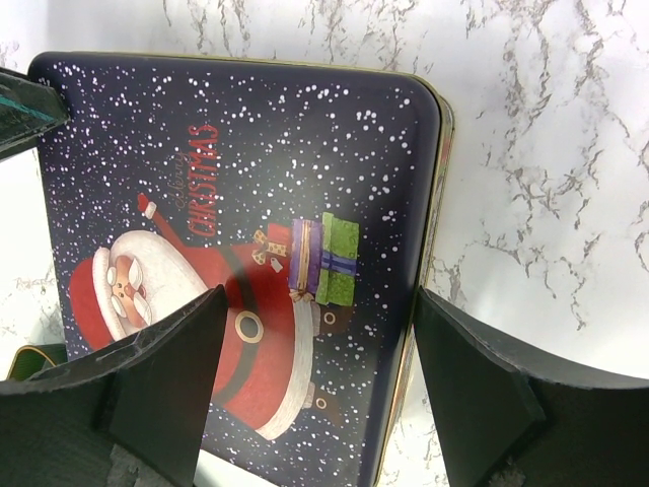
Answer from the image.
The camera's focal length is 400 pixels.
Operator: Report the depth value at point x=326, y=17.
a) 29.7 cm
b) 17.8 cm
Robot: b
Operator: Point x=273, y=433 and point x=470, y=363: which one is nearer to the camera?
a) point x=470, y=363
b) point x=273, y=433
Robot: a
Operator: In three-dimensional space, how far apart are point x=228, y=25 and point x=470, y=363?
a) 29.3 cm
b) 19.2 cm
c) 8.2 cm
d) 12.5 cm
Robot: b
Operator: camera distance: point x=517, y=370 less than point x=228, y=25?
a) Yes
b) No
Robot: a
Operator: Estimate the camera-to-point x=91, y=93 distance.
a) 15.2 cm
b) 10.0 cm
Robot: a
